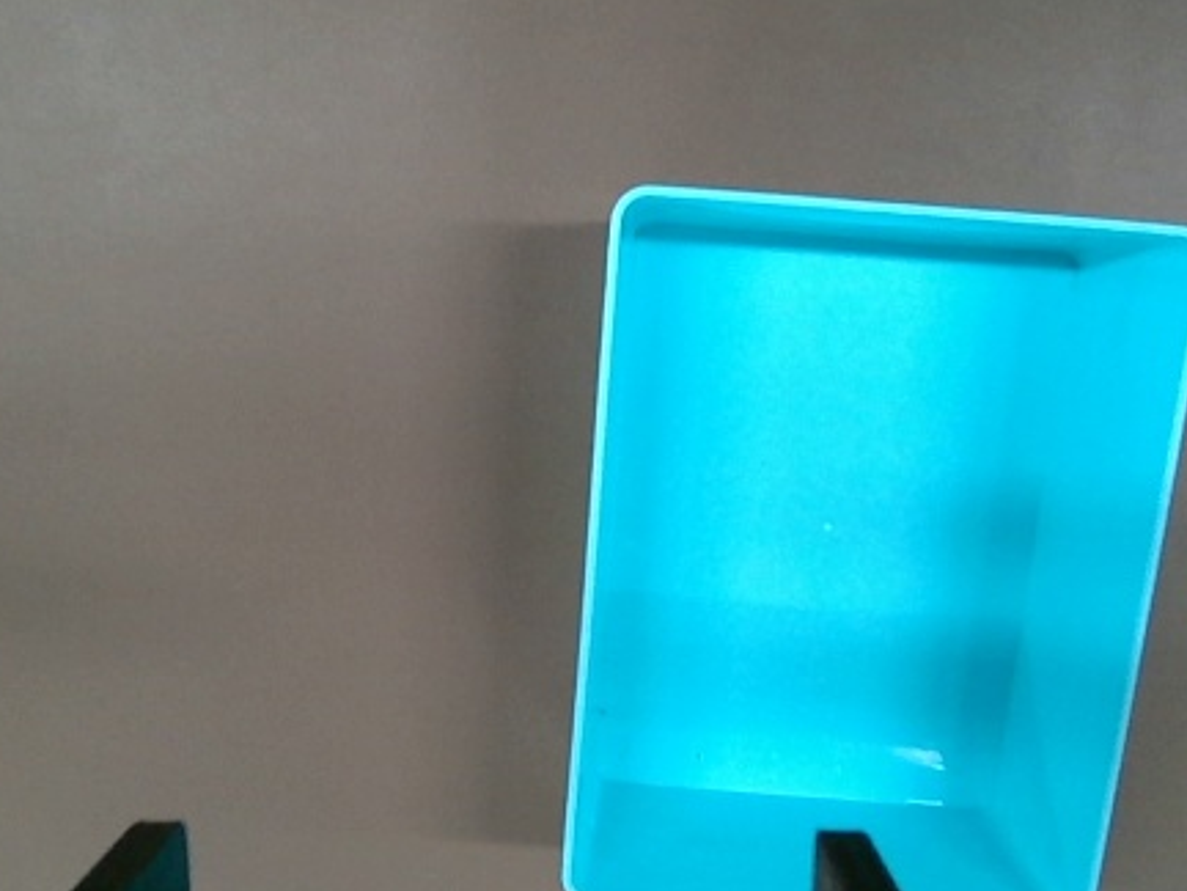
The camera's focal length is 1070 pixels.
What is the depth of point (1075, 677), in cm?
50.1
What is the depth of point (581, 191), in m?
0.517
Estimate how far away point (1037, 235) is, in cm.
46.1
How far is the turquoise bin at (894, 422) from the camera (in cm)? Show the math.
Real span ≈ 26.0 cm
Edges: (589, 542), (1151, 586)
Span in the image = √((1151 - 589)² + (586 - 542)²) = 564 px
Depth = focal length · real span / span in the image = 1070 · 26.0 / 564 = 49.3 cm
